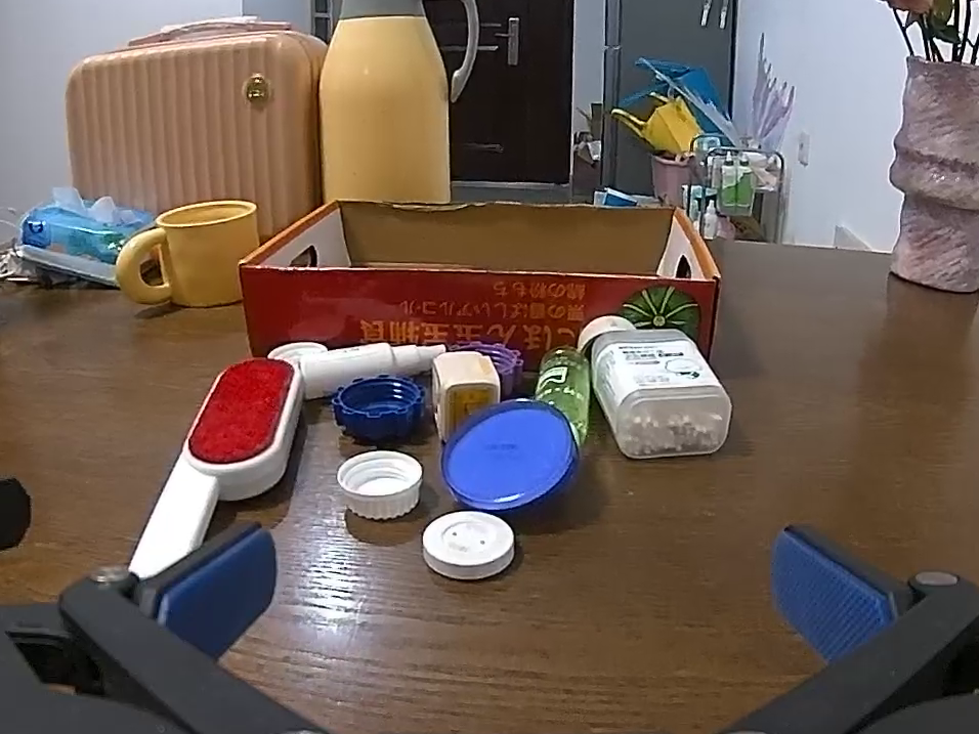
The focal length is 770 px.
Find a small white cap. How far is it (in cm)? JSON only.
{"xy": [470, 547], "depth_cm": 32.4}
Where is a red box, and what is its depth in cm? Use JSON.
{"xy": [362, 273], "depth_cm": 49.1}
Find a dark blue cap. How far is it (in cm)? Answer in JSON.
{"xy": [510, 454], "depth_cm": 36.4}
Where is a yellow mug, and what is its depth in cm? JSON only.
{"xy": [203, 242], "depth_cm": 61.1}
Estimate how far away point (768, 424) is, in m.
0.45
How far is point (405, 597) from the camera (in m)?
0.30
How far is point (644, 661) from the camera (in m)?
0.27
